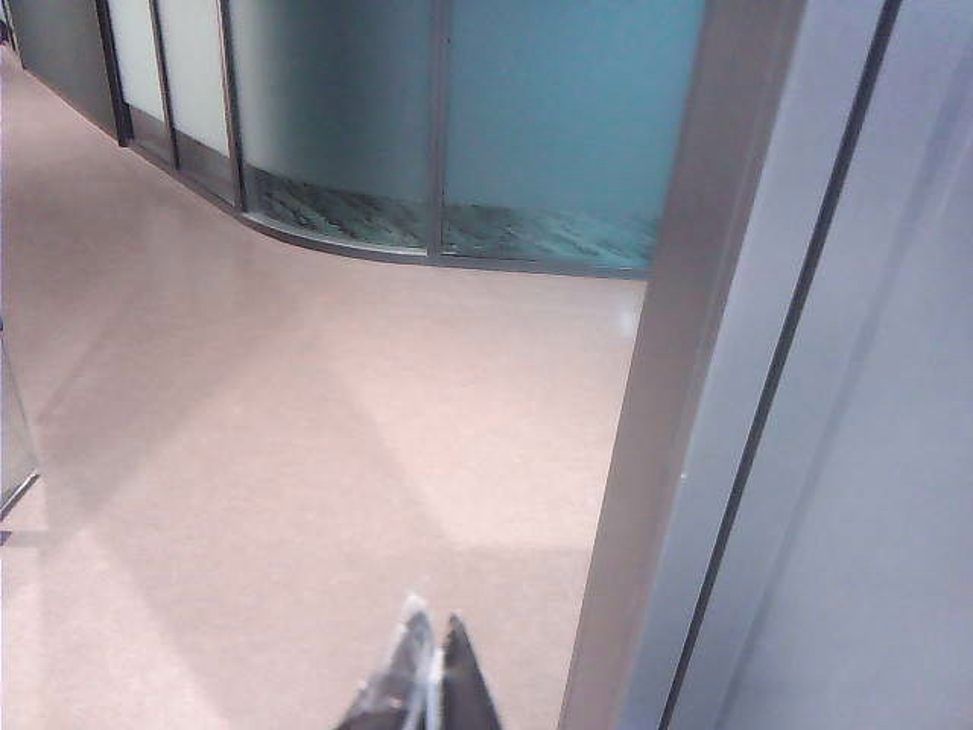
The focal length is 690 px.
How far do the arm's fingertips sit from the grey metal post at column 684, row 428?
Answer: roughly 8 inches
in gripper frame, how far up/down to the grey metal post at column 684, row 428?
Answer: 3 inches down
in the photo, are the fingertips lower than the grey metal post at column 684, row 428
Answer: yes
